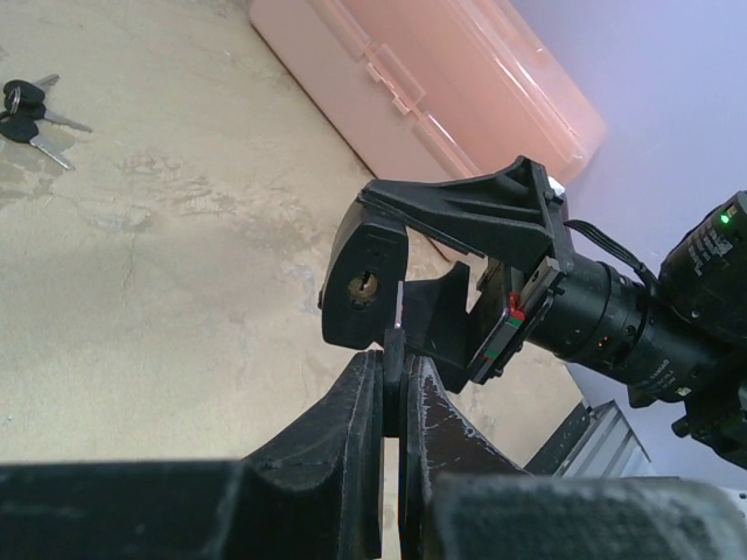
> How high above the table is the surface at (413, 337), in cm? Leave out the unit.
18.7
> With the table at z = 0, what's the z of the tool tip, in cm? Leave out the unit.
24.4
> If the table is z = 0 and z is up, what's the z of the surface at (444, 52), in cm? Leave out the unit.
17.2
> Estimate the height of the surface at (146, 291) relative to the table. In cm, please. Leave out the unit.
0.0
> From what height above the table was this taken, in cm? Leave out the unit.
34.9
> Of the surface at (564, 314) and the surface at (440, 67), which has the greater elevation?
surface at (564, 314)
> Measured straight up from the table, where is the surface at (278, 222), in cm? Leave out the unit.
0.0
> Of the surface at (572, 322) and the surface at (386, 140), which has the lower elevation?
surface at (386, 140)
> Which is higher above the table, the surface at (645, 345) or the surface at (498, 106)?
surface at (645, 345)
